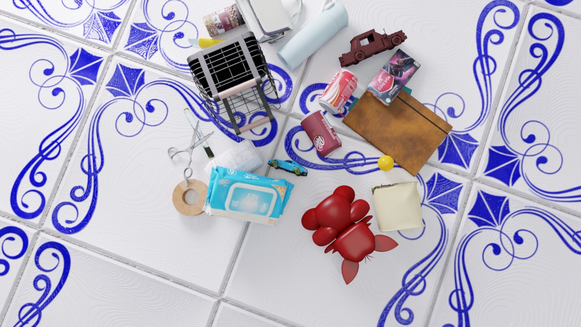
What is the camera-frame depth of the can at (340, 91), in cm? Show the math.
Opposite edges: (351, 71), (326, 111)
True size parallel to the image plane ≈ 11.9 cm
Apparent size = √((351 - 326)² + (111 - 71)²) = 47 px
Focal length ≈ 420 px
Distance from the camera = focal length × true size / apparent size = 420 × 11.9 / 47 = 106.3 cm
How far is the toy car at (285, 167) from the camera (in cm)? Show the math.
Opposite edges: (269, 160), (307, 172)
True size parallel to the image plane ≈ 10.3 cm
Apparent size = √((307 - 269)² + (172 - 160)²) = 40 px
Distance from the camera = focal length × true size / apparent size = 420 × 10.3 / 40 = 108.2 cm
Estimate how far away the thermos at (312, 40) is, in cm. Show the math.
Opposite edges: (281, 61), (345, 8)
True size parallel to the image plane ≈ 21.5 cm
Apparent size = √((345 - 281)² + (61 - 8)²) = 83 px
Distance from the camera = focal length × true size / apparent size = 420 × 21.5 / 83 = 108.8 cm
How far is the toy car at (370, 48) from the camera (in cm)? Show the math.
Opposite edges: (338, 58), (402, 31)
True size parallel to the image plane ≈ 17.8 cm
Apparent size = √((402 - 338)² + (58 - 31)²) = 69 px
Distance from the camera = focal length × true size / apparent size = 420 × 17.8 / 69 = 108.3 cm
